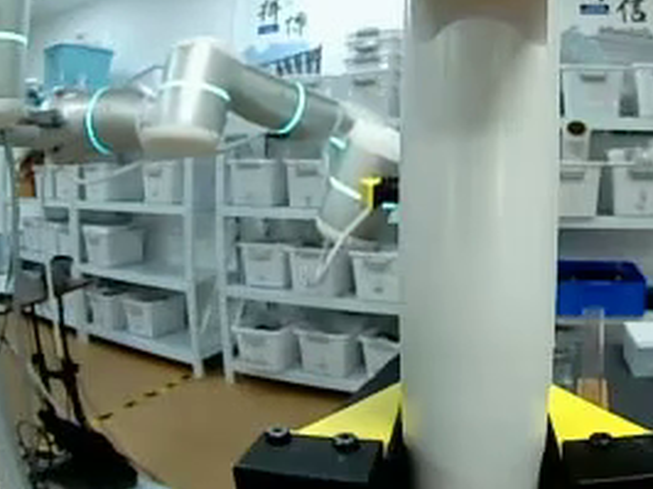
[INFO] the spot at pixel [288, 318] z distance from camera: 294.3 cm
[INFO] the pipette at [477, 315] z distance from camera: 8.6 cm
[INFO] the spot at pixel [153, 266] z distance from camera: 337.7 cm
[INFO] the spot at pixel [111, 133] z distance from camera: 86.1 cm
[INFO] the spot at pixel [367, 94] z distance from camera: 232.1 cm
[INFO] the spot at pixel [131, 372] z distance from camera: 295.8 cm
